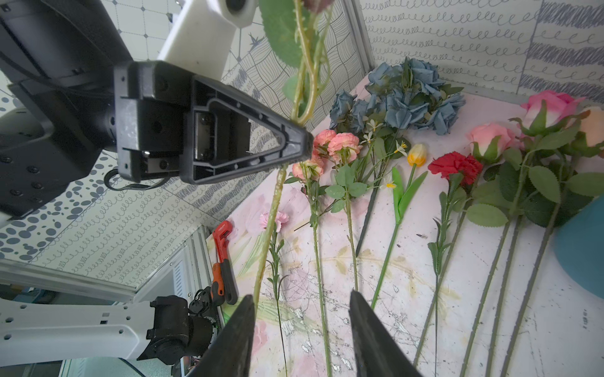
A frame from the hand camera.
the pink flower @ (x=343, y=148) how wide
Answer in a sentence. From the image, the width of the pink flower @ (x=343, y=148) is estimated at 7.0 centimetres.
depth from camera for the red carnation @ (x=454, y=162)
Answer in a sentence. The z-distance from the camera to the red carnation @ (x=454, y=162) is 33.5 centimetres.
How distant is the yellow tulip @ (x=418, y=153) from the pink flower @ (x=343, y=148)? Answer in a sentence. The 3D distance between the pink flower @ (x=343, y=148) and the yellow tulip @ (x=418, y=153) comes to 14.9 centimetres.
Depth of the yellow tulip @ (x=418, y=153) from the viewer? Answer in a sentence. The yellow tulip @ (x=418, y=153) has a depth from the camera of 40.3 centimetres.
